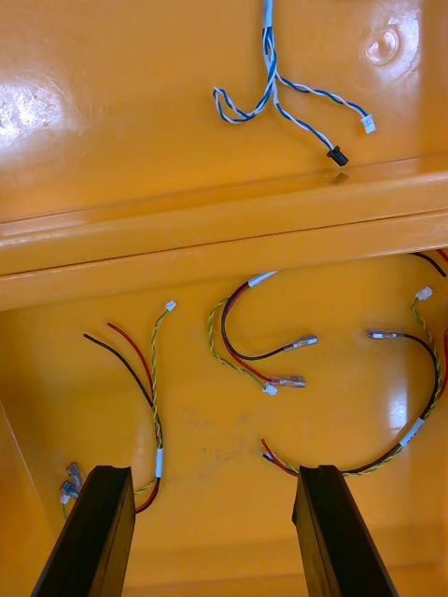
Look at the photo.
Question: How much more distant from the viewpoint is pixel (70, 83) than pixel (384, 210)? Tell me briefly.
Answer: Depth difference is 4.3 cm.

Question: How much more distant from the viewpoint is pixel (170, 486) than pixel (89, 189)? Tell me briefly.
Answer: Depth difference is 6.4 cm.

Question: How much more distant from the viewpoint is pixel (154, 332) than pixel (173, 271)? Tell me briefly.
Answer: Depth difference is 7.7 cm.

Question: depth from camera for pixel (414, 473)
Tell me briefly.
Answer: Its depth is about 26.3 cm.

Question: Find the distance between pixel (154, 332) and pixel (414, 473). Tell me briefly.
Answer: I get 21.3 cm.

